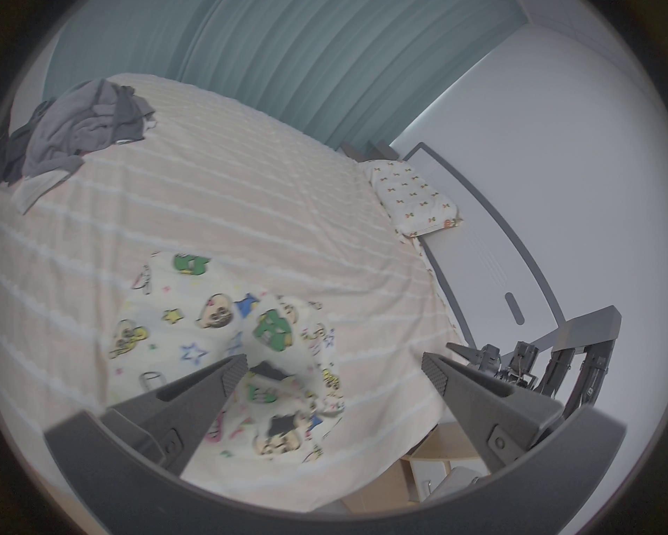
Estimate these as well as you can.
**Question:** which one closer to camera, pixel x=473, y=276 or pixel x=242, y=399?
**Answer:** pixel x=242, y=399

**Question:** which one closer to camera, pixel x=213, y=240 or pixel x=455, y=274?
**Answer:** pixel x=213, y=240

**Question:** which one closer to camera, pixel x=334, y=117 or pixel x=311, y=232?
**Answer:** pixel x=311, y=232

